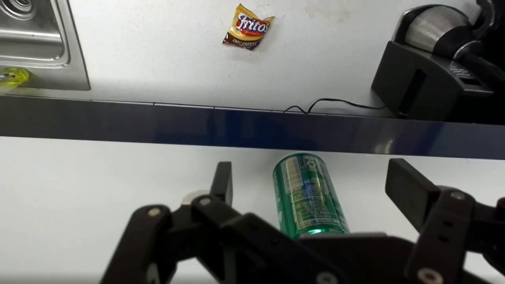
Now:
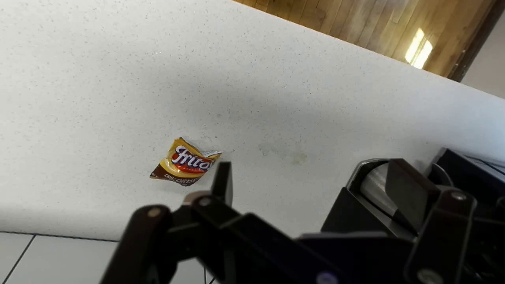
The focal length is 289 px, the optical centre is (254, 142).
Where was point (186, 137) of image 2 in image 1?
[245, 8]
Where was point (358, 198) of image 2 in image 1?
[401, 46]
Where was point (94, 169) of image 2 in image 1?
[183, 46]
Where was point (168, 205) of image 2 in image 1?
[239, 72]
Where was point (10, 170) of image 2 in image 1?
[130, 52]
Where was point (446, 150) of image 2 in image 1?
out of view
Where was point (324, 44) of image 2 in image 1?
out of view
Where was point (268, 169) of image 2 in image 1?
[316, 31]
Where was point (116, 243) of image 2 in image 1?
[206, 107]
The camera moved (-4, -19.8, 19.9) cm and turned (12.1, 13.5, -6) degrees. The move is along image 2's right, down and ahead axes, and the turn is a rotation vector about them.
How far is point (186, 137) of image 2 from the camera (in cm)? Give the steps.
Match in image 1: (245, 8)
Lens distortion: small
With the camera's turn undone = (245, 8) rotated by (-12.1, -13.5, 6) degrees = (189, 70)
Parallax in y = 70 − 137 = -67 px
Pixels from centre = 70 − 142 = -72 px
Depth = (focal length × move down − pixels from centre × move ahead) ÷ parallax = (289 × (-19.8) − (-72) × 19.9) ÷ (-67) = (-5722.2 − (-1432.8)) ÷ (-67) = -4289.4 ÷ (-67) = 64.0 cm
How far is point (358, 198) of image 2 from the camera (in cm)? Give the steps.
Match in image 1: (401, 46)
Lens distortion: small
With the camera's turn undone = (401, 46) rotated by (-12.1, -13.5, 6) degrees = (324, 126)
Parallax in y = 126 − 198 = -72 px
Pixels from centre = 126 − 142 = -16 px
Depth = (focal length × move down − pixels from centre × move ahead) ÷ parallax = (289 × (-19.8) − (-16) × 19.9) ÷ (-72) = (-5722.2 − (-318.4)) ÷ (-72) = -5403.8 ÷ (-72) = 75.1 cm
